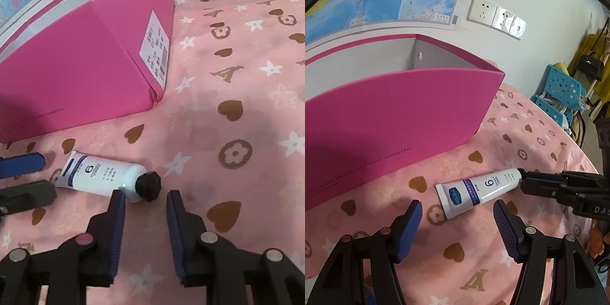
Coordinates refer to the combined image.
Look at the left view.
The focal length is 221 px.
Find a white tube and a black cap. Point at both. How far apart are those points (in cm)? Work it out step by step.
White tube: at (104, 180), depth ≈ 14.0 cm
Black cap: at (148, 185), depth ≈ 12.5 cm
Offset in the image plane ≈ 2.8 cm
Depth offset = 14.0 - 12.5 = 1.5 cm
Distance = √(offset in the image plane² + depth offset²) = √(2.8² + 1.5²) = 3.2 cm
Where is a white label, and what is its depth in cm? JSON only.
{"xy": [157, 49], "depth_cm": 19.0}
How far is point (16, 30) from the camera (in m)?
0.433
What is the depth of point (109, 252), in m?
0.075
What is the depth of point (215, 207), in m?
0.114
